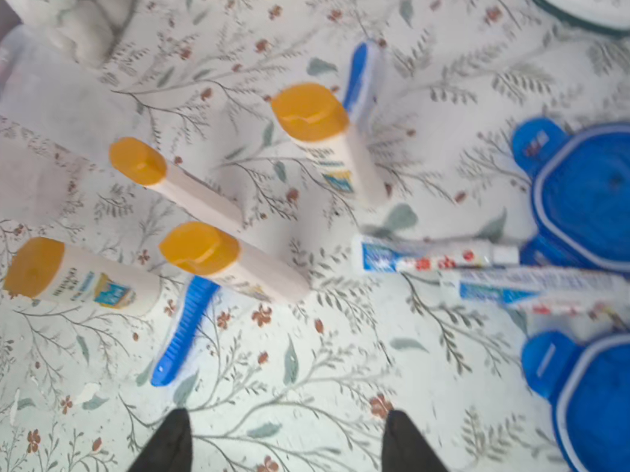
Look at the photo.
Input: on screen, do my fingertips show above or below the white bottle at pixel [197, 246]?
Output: below
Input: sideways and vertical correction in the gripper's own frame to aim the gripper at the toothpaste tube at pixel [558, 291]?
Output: right: 148 mm, then down: 51 mm
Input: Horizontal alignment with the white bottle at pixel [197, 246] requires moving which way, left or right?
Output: left
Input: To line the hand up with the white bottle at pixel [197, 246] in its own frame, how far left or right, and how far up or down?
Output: left: 48 mm, then down: 24 mm
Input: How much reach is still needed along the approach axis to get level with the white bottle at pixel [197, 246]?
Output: 116 mm
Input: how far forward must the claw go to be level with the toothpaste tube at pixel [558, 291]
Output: 117 mm
